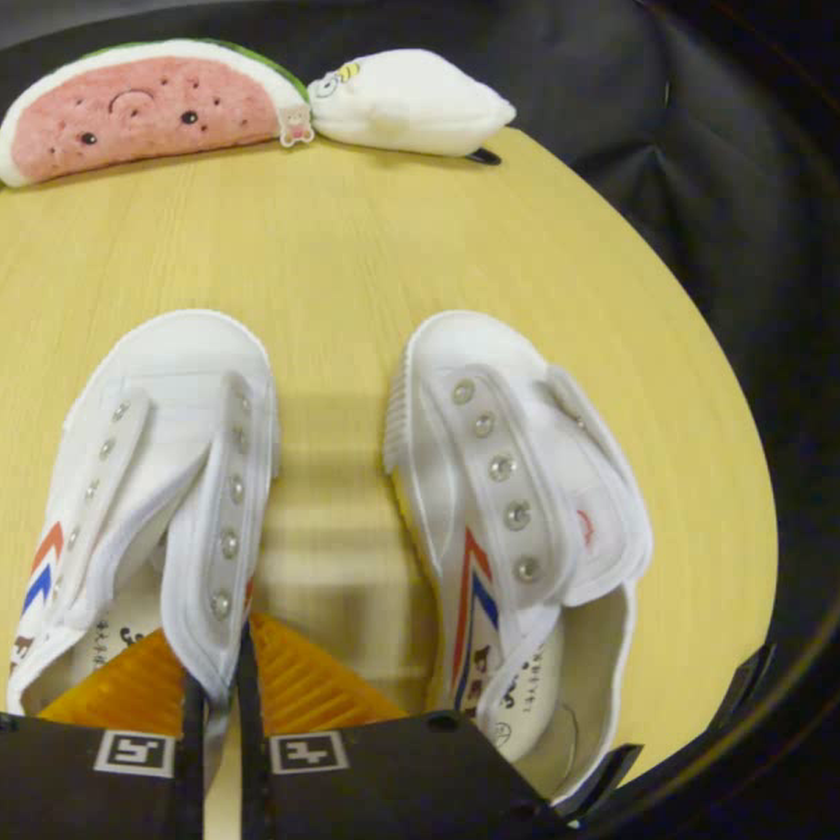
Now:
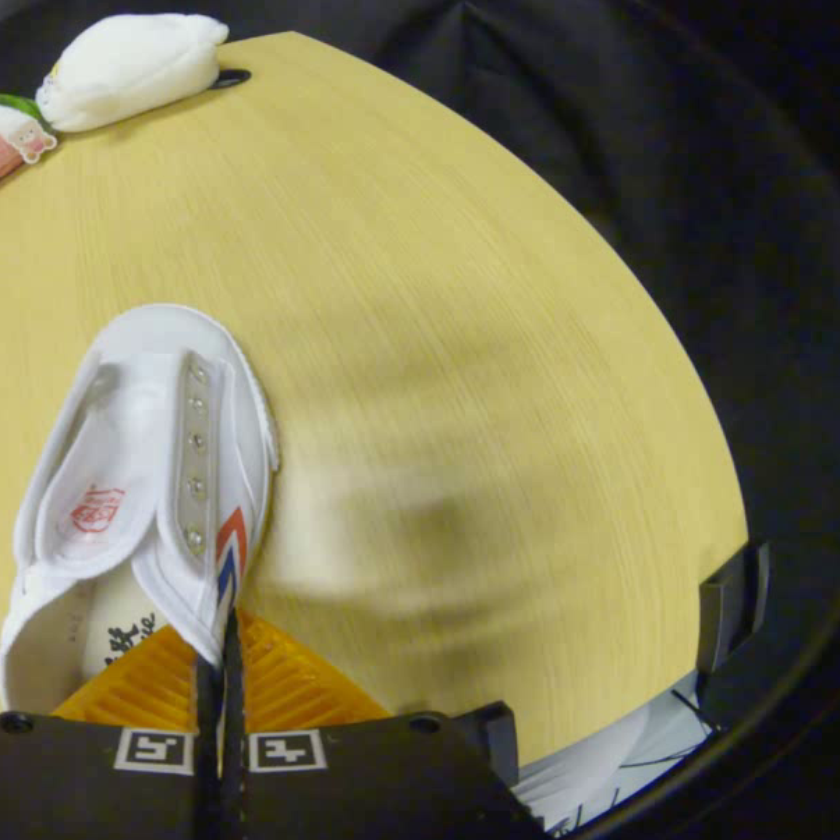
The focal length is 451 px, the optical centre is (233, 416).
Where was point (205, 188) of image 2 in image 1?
[490, 248]
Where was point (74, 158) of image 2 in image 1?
[326, 161]
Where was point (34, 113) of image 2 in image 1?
[306, 100]
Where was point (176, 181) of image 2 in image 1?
[459, 229]
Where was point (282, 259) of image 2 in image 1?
[565, 341]
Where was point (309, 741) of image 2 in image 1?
on the gripper
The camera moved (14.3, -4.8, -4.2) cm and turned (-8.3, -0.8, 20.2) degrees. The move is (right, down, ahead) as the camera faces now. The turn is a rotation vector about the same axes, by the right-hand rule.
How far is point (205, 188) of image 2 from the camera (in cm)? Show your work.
In image 1: (490, 248)
Lens distortion: too large to triangulate
Estimated depth ~ 27.9 cm
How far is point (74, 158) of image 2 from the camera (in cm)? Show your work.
In image 1: (326, 161)
Lens distortion: too large to triangulate
Estimated depth ~ 34.0 cm
